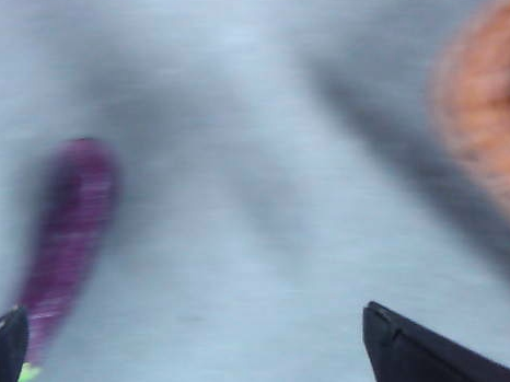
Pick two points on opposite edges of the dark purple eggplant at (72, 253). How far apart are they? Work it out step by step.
Physical size ≈ 3.7 cm
Opposite edges: (37, 245), (92, 259)
Size in pixels = √((92 - 37)² + (259 - 245)²) = 57 px
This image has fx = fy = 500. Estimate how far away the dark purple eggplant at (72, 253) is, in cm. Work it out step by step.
Distance = focal length × physical size / size in pixels = 500 × 3.7 / 57 = 32.5 cm
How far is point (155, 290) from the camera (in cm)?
32.3
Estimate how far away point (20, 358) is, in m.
0.11
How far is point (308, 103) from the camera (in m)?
0.35
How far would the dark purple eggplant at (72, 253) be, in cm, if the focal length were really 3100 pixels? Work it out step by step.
Distance = focal length × physical size / size in pixels = 3100 × 3.7 / 57 = 201.2 cm
